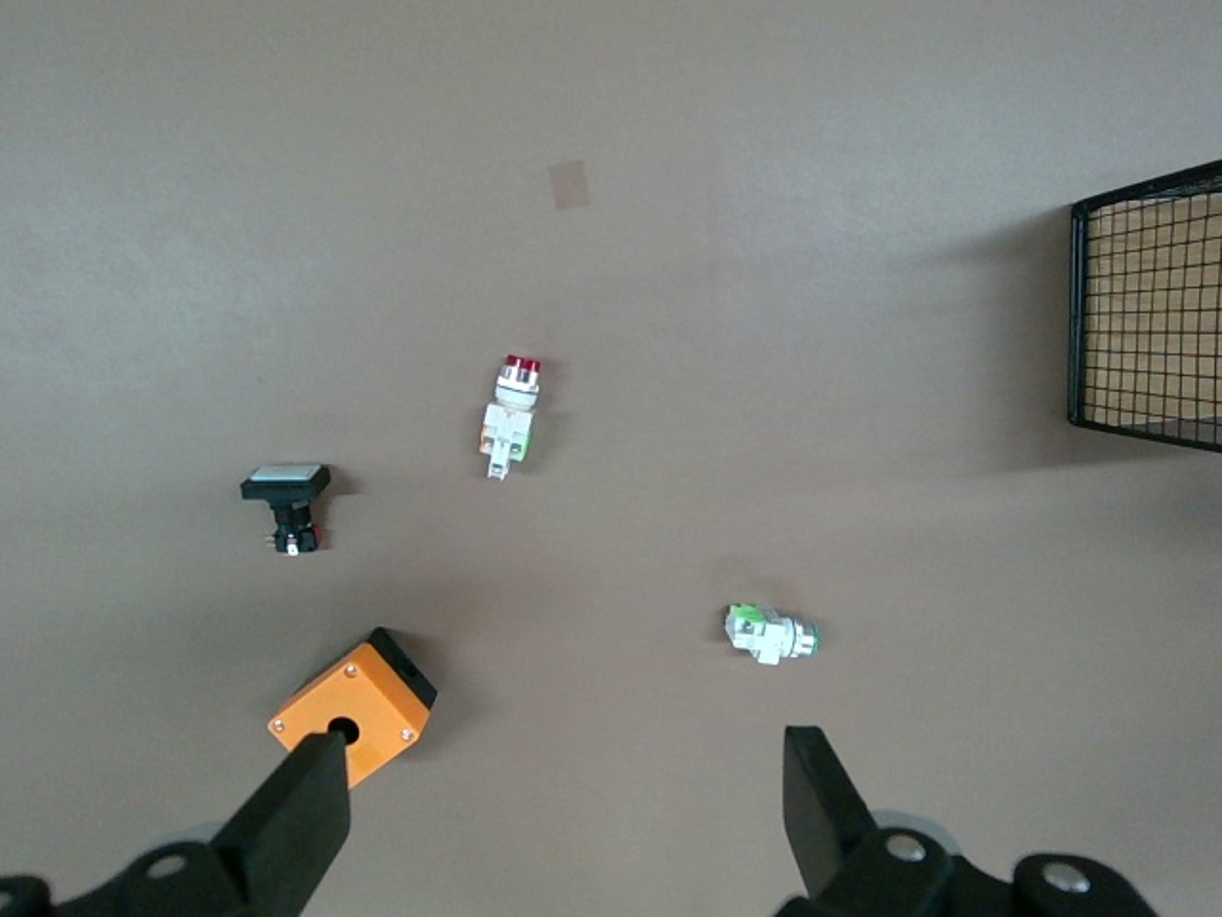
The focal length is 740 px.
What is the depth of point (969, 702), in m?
0.575
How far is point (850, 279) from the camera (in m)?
0.513
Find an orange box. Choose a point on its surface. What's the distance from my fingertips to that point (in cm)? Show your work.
Where the fingertips would meet: pixel (570, 746), depth ~ 16.4 cm
Orange box: pixel (375, 698), depth ~ 49.4 cm
Ahead = object depth - fingertip depth = 49.4 - 16.4 = 33.0 cm
Right of the fingertips ~ -15.2 cm
Down from the fingertips ~ 9.3 cm
Total distance = sqrt(ahead**2 + right**2 + down**2) = sqrt(33.0**2 + (-15.2)**2 + 9.3**2) = 37.5 cm
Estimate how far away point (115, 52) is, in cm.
47.4
